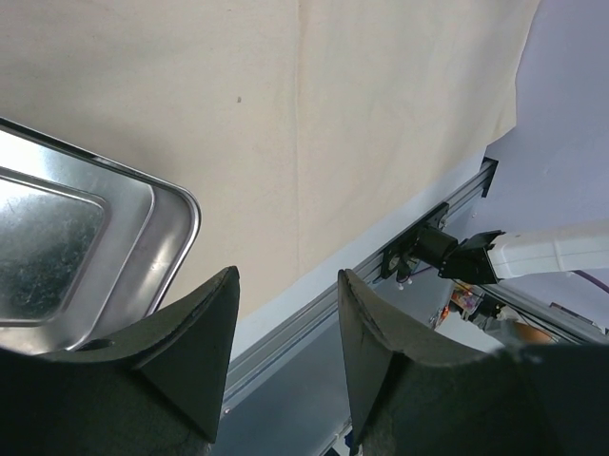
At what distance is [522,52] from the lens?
2.239 feet

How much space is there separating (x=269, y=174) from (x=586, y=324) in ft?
2.824

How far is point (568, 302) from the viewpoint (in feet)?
2.730

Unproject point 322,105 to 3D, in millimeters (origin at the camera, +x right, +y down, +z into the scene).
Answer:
(18, -115, 339)

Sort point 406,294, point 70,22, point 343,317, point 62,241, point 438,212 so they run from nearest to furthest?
point 343,317 → point 70,22 → point 62,241 → point 438,212 → point 406,294

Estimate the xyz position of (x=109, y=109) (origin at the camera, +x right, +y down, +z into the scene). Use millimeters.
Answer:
(-111, -71, 214)

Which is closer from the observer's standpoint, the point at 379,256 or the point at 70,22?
the point at 70,22

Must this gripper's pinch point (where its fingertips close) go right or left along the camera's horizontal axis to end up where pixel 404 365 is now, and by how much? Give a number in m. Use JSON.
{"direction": "right", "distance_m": 0.020}

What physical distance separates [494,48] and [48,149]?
0.597 meters

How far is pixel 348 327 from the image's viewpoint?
0.115 m

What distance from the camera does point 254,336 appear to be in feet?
1.416

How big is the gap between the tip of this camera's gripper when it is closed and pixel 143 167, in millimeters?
149

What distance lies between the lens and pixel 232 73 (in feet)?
0.852

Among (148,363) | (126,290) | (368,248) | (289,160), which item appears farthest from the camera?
(368,248)

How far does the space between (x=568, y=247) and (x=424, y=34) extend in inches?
12.57

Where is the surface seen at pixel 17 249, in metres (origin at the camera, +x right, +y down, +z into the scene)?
(-0.162, 0.010, 0.210)

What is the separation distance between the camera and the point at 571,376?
31 mm

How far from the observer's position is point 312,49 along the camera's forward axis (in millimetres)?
302

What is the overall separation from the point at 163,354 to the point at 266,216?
0.286m

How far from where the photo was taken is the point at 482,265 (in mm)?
566

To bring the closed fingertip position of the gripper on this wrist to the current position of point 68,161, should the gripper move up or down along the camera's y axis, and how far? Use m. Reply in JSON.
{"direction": "up", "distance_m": 0.057}

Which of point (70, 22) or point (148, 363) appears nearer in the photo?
point (148, 363)

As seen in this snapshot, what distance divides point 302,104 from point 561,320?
849mm

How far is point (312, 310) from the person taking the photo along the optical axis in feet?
1.665

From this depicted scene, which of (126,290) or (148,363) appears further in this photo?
(126,290)

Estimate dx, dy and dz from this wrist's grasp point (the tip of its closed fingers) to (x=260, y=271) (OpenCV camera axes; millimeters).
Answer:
(-38, 23, 233)

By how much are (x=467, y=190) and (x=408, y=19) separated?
0.472 metres
